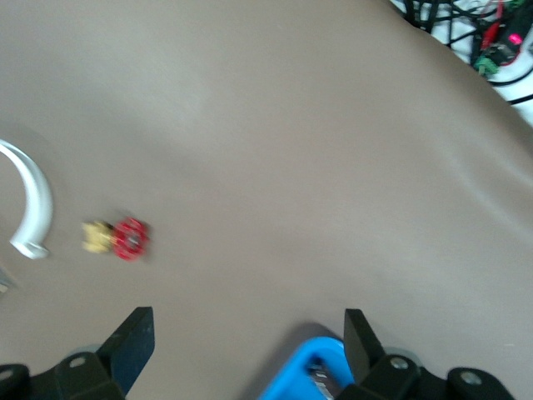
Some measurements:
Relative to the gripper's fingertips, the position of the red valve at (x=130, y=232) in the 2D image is higher.
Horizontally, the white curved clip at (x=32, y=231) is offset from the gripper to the left.
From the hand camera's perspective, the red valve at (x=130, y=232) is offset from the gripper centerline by 0.7 centimetres up.
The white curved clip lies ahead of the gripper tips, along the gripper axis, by 24.0 centimetres.
